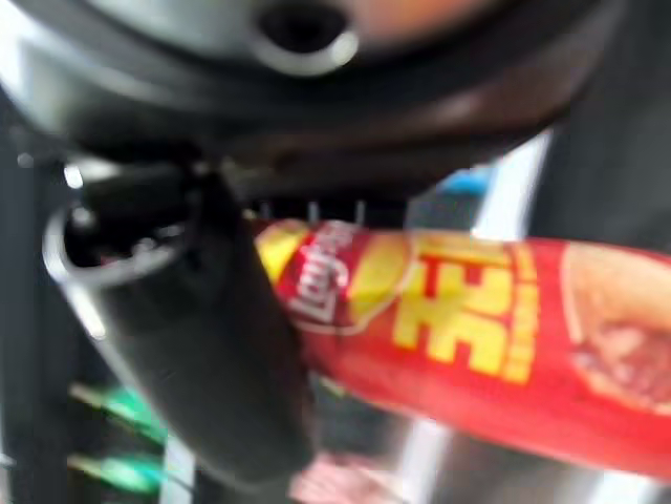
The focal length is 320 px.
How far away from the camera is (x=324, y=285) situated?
0.075 metres

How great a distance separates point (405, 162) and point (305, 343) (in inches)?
1.83

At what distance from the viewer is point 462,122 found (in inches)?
2.02

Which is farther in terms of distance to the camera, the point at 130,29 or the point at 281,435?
the point at 281,435

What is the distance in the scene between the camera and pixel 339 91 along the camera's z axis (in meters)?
0.046

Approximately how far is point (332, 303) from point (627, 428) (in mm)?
65

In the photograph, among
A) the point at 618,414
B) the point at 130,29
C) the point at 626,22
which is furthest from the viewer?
the point at 626,22

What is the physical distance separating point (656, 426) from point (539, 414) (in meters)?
0.022

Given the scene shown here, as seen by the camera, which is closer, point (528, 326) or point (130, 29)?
point (130, 29)

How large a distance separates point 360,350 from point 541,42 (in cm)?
6.2

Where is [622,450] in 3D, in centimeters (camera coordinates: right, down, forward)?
(6.0, 3.9, 6.5)

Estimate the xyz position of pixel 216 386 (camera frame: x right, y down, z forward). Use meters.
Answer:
(-0.023, 0.024, 0.062)

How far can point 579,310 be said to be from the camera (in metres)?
0.066

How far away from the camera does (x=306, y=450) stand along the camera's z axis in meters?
0.081

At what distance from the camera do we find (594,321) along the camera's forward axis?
65 millimetres

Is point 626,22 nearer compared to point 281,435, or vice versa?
point 281,435

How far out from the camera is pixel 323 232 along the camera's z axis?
0.270 ft

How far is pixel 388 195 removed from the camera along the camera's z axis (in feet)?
0.268

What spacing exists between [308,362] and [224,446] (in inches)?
1.00

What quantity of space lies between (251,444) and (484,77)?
84 millimetres

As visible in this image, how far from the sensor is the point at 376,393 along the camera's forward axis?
0.073 meters

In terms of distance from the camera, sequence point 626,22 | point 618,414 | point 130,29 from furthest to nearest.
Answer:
point 626,22, point 618,414, point 130,29

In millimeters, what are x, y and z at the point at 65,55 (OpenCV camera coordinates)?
(-35, -27, 40)
